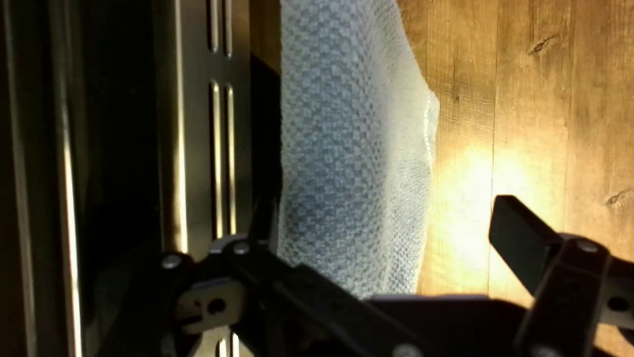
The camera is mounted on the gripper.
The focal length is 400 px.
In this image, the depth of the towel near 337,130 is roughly 15.8cm.
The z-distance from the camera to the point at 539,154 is 93.1cm.
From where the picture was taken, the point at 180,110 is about 15.6cm away.
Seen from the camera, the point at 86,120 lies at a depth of 11.4cm.
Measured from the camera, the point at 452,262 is 102.6cm away.
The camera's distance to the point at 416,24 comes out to 96.6cm.
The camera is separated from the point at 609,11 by 86.0cm.
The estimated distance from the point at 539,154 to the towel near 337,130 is 92.7cm.
